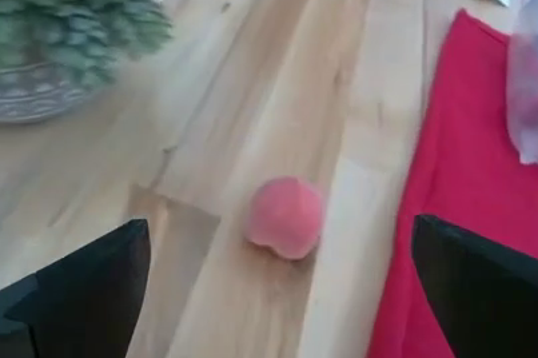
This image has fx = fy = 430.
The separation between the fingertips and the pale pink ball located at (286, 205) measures 0.060 meters.
